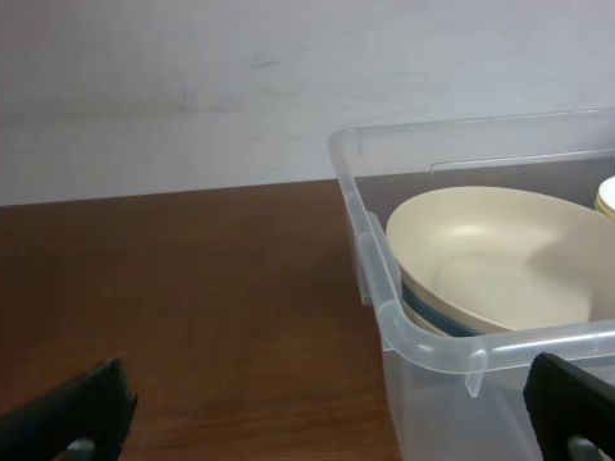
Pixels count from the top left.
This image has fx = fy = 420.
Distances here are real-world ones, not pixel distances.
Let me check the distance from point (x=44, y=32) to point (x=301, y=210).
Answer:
39.0 centimetres.
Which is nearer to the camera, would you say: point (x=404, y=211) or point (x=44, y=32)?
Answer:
Point (x=404, y=211).
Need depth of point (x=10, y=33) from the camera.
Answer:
53.9 centimetres.
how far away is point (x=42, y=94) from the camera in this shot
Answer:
57.2 centimetres.
